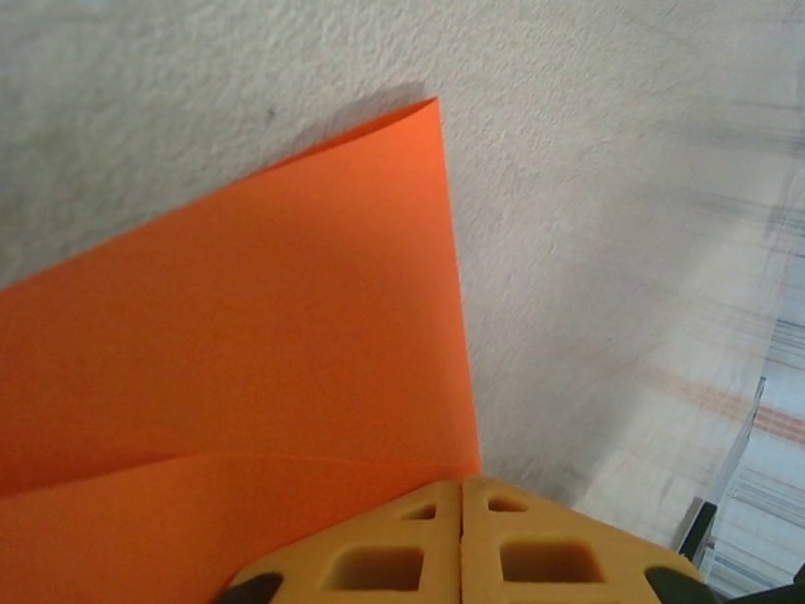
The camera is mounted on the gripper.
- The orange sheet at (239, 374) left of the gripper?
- Yes
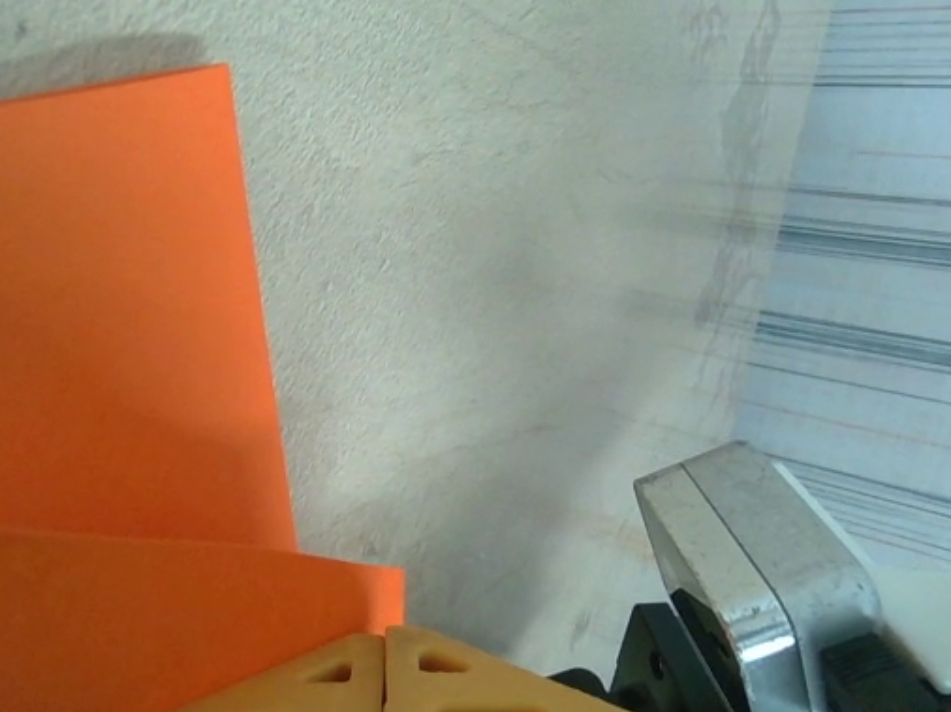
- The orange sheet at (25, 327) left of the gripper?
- Yes
